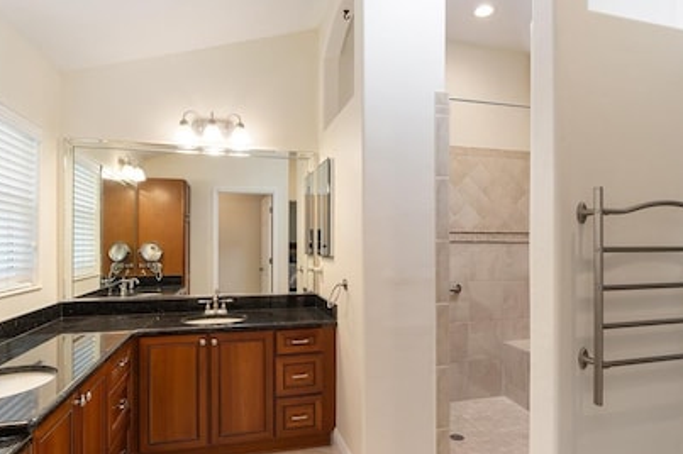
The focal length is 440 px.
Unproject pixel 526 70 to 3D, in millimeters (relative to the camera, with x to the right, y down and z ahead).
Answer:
(1680, -1403, 4028)

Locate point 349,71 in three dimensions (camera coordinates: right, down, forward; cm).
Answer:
(7, -105, 308)

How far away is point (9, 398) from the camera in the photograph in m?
1.52

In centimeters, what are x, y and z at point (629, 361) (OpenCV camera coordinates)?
(102, 48, 150)

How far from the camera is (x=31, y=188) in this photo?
9.27 feet

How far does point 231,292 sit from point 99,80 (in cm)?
177

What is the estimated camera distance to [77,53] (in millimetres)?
3005

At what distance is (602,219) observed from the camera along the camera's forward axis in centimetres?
152

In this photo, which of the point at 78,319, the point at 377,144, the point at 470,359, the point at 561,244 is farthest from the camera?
the point at 470,359

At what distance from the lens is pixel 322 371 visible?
2.88 m

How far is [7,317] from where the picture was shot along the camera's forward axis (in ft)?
8.09

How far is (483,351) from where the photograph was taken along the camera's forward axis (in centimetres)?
381

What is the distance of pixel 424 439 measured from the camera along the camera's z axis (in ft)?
7.76

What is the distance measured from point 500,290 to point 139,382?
292 centimetres

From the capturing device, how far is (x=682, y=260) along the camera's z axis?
168cm

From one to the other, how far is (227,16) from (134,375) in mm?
2342

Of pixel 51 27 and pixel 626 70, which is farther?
pixel 51 27

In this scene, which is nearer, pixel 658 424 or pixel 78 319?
pixel 658 424

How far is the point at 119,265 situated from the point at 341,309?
1.72m

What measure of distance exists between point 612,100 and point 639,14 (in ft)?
2.08

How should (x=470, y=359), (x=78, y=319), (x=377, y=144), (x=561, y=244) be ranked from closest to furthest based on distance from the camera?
1. (x=561, y=244)
2. (x=377, y=144)
3. (x=78, y=319)
4. (x=470, y=359)

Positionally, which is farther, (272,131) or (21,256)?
(272,131)

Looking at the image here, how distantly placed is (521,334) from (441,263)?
1.97 m
